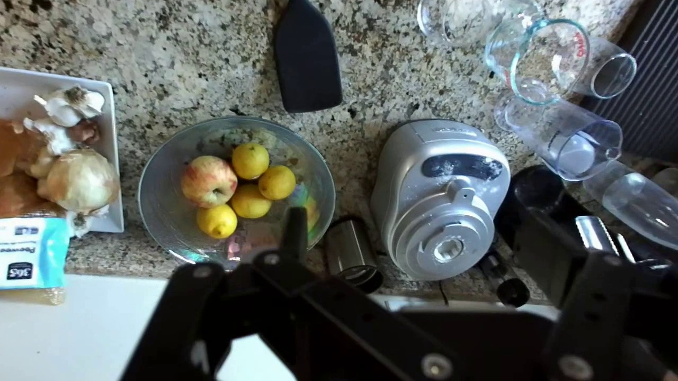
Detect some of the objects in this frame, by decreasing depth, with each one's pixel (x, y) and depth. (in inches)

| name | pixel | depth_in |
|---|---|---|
| clear drinking glass | [638, 201] | 27.8 |
| stainless steel cylinder | [350, 254] | 27.6 |
| clear drinking glass | [541, 61] | 25.9 |
| yellow lemon | [247, 201] | 25.4 |
| yellow lemon | [278, 182] | 24.9 |
| yellow lemon | [219, 221] | 24.9 |
| clear glass bowl | [167, 215] | 24.2 |
| yellow lemon | [250, 160] | 24.0 |
| silver kitchen appliance | [440, 186] | 23.8 |
| red yellow apple | [208, 181] | 23.2 |
| black spatula | [309, 73] | 23.1 |
| clear drinking glass | [609, 70] | 22.9 |
| garlic bulb | [45, 160] | 22.0 |
| clear drinking glass | [576, 144] | 21.9 |
| blue white plastic bag | [33, 251] | 21.9 |
| garlic bulb | [59, 143] | 21.8 |
| garlic bulb | [83, 181] | 21.4 |
| white rectangular tray | [18, 87] | 20.6 |
| garlic bulb | [65, 108] | 20.6 |

